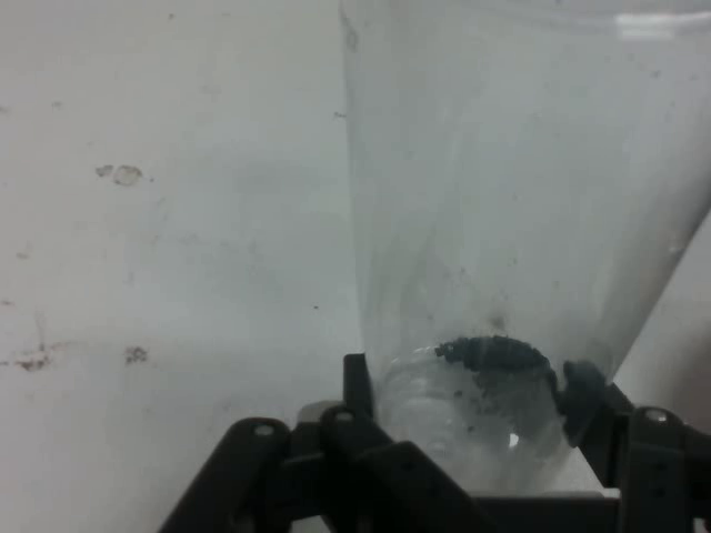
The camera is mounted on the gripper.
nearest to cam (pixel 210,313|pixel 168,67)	pixel 210,313
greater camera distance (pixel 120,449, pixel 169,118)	pixel 169,118
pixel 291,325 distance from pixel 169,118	0.13 m
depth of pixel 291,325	0.25 m
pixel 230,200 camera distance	0.29 m
